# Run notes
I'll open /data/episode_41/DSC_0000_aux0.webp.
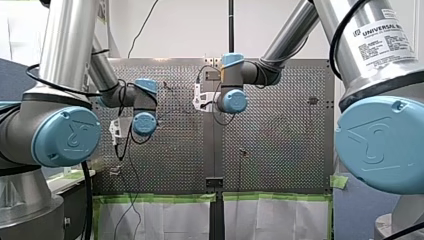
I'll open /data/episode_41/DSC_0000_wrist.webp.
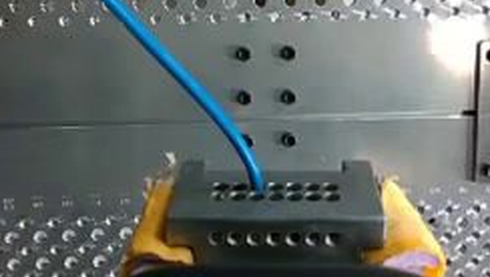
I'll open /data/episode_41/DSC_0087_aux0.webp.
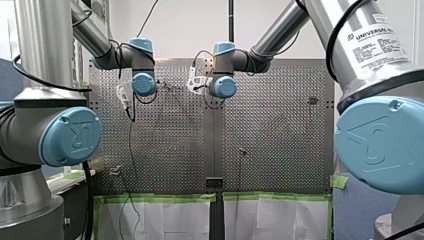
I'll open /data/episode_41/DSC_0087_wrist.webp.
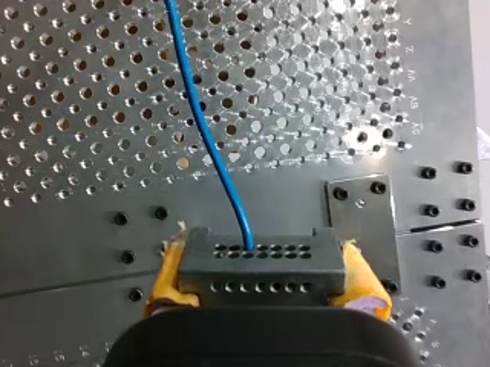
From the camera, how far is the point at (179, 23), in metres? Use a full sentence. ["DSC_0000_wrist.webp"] Looking through the camera, the point at (179, 23) is about 0.40m away.
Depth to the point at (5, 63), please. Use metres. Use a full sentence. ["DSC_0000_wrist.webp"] The point at (5, 63) is at a depth of 0.41m.
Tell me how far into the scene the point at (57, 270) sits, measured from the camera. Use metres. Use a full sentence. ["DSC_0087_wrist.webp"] The camera is separated from the point at (57, 270) by 0.35m.
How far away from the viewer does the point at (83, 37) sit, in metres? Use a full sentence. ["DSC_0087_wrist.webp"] Looking through the camera, the point at (83, 37) is about 0.34m away.
